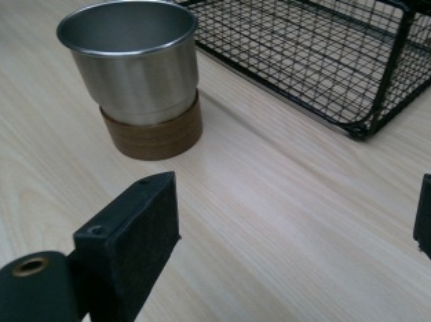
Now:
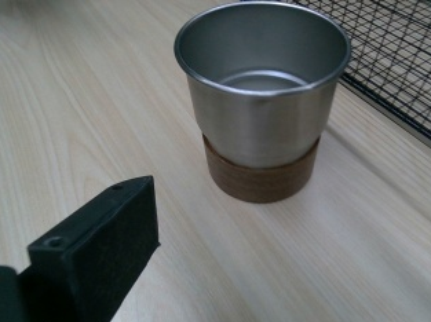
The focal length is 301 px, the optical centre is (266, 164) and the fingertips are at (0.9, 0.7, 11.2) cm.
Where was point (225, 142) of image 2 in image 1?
[114, 106]
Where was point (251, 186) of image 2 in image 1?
[142, 143]
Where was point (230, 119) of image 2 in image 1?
[113, 81]
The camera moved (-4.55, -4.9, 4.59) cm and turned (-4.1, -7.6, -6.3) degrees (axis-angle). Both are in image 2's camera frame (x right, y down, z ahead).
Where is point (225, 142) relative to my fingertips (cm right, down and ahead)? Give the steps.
Same point in image 1: (114, 106)
Lens distortion: small
Corrected for the turn = (114, 106) rotated by (4.1, 7.6, 6.3) degrees = (167, 73)
Shift in y = 73 − 142 = -69 px
Pixels from centre = 73 − 164 = -91 px
Depth = (focal length × move down − pixels from centre × move ahead) ÷ shift = (301 × (-4.9) − (-91) × 4.59) ÷ (-69) = (-1474.9 − (-417.69)) ÷ (-69) = -1057.21 ÷ (-69) = 15.3 cm
Right of the camera = (x − centre x) × depth ÷ focal length = (225 − 266) × 15.3 ÷ 301 = -2.1 cm
Down from the camera = (y − centre y) × depth ÷ focal length = (142 − 164) × 15.3 ÷ 301 = -1.1 cm
Offset = (right, down, depth) − fingertips = (-2.1, -1.1, 15.3) − (0.9, 0.7, 11.2) = (-3.0, -1.8, 4.1) cm
Between the fingers? no
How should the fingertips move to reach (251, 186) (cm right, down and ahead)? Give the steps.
Same point in image 1: (142, 143)
Lens distortion: small
Corrected for the turn = (142, 143) rotated by (4.1, 7.6, 6.3) degrees = (190, 112)
Shift in y = 112 − 186 = -74 px
Pixels from centre = 112 − 164 = -52 px
Depth = (focal length × move down − pixels from centre × move ahead) ÷ shift = (301 × (-4.9) − (-52) × 4.59) ÷ (-74) = (-1474.9 − (-238.68)) ÷ (-74) = -1236.22 ÷ (-74) = 16.7 cm
Right of the camera = (x − centre x) × depth ÷ focal length = (251 − 266) × 16.7 ÷ 301 = -0.8 cm
Down from the camera = (y − centre y) × depth ÷ focal length = (186 − 164) × 16.7 ÷ 301 = 1.2 cm
Offset = (right, down, depth) − fingertips = (-0.8, 1.2, 16.7) − (0.9, 0.7, 11.2) = (-1.7, 0.5, 5.5) cm
Between the fingers? no
